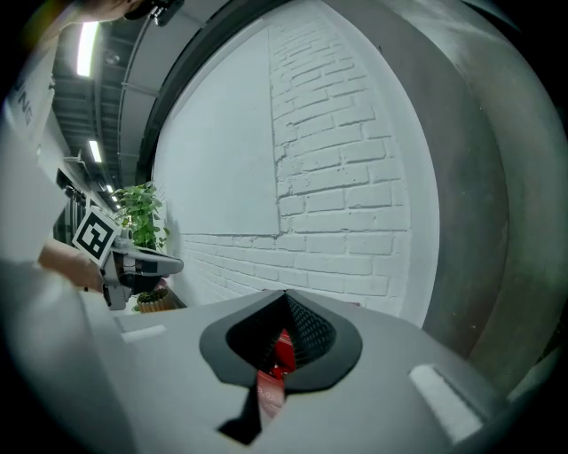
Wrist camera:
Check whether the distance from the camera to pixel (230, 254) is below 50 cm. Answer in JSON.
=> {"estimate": false}
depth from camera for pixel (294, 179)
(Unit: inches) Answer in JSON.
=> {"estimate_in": 16.1}
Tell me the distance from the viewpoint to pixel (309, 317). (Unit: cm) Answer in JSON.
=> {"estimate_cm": 7.5}
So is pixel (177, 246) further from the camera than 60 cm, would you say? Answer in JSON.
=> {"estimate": true}
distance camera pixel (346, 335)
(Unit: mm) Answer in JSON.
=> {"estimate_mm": 50}
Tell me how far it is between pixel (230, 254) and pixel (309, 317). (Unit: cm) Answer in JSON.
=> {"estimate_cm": 61.5}
